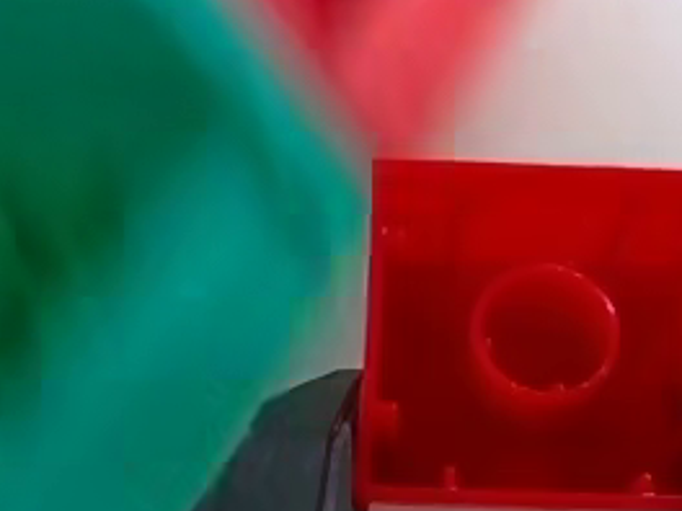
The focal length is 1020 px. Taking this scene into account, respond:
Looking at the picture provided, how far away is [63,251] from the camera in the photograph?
183 millimetres

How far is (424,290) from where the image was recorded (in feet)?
0.315

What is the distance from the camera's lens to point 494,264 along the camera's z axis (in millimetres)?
96

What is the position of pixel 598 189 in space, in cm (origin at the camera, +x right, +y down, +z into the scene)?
(2.4, -0.6, 9.5)

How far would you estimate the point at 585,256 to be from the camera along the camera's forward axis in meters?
0.095

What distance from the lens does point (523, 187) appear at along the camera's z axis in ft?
0.316

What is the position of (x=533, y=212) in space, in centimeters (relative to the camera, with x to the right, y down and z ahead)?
(1.8, -0.4, 9.6)

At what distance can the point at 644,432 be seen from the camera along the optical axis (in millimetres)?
88

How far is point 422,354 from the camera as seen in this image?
9.4 cm

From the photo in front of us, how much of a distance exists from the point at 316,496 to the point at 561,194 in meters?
0.039

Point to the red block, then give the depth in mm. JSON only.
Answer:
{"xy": [541, 339], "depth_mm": 94}

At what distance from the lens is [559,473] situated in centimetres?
8.7
